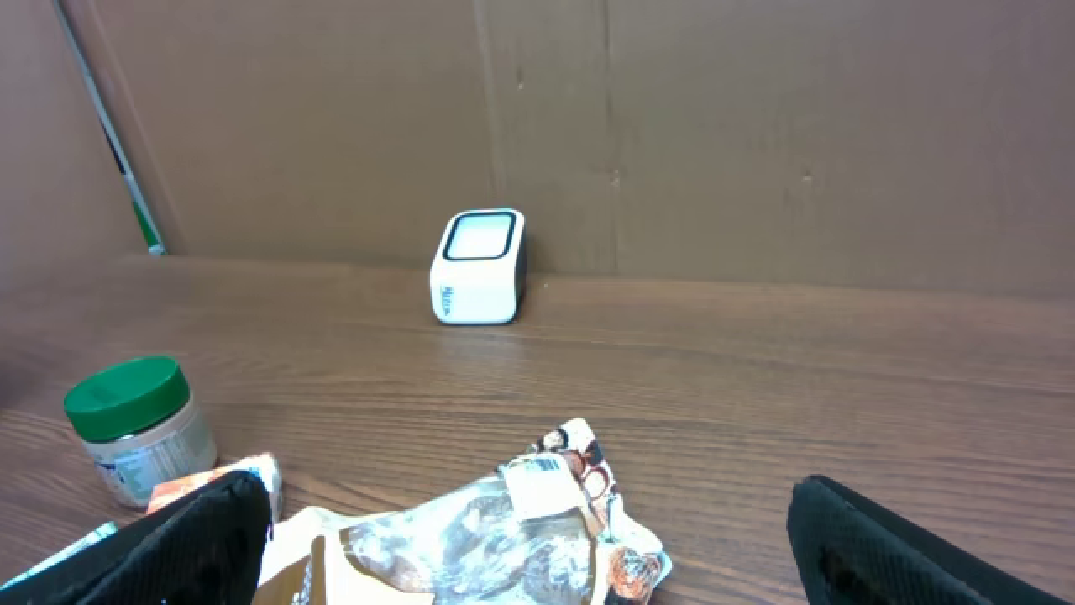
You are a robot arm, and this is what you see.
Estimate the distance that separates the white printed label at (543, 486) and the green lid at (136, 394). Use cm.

Around 26.5 centimeters.

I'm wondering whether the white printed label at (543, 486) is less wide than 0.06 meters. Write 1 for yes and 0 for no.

1

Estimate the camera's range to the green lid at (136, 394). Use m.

Around 0.344 meters.

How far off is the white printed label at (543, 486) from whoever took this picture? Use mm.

Around 309 millimeters.

